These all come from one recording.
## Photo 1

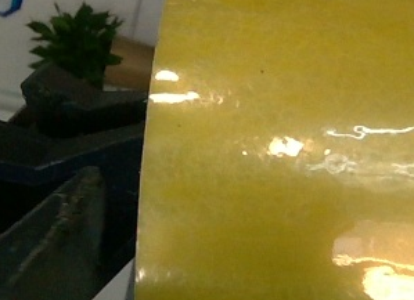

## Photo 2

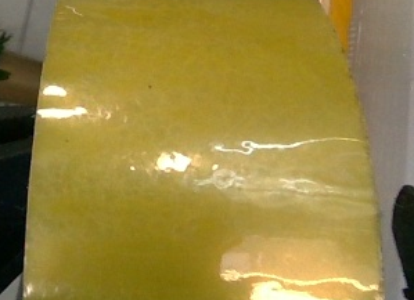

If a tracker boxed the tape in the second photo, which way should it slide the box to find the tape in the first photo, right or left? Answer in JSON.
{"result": "right"}
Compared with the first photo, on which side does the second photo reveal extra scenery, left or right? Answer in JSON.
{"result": "right"}
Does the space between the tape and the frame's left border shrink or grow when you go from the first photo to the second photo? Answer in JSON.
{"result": "shrink"}
